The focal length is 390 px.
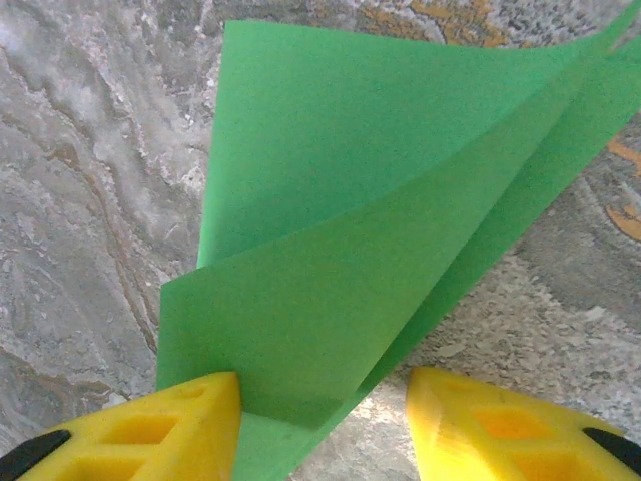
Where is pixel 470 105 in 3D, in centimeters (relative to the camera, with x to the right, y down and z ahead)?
(2.9, -2.6, 7.6)

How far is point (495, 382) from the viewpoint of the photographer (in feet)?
0.29

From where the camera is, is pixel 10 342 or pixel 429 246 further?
pixel 10 342

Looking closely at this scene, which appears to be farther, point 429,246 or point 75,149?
point 75,149

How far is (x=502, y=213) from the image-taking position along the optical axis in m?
0.08

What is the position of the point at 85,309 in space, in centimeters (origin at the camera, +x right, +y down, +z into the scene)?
(-8.1, 2.3, 13.2)

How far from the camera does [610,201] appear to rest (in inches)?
2.91

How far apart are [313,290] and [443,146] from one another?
4.0 cm

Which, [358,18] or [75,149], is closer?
[358,18]

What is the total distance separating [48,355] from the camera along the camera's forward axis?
0.14 meters

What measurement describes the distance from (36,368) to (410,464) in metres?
0.14

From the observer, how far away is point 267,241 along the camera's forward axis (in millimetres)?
95

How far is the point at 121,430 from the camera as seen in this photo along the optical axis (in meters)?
0.07

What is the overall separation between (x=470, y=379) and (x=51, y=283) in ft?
0.46

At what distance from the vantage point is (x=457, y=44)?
0.08m

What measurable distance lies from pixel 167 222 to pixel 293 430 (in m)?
0.07

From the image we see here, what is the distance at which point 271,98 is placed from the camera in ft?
0.30
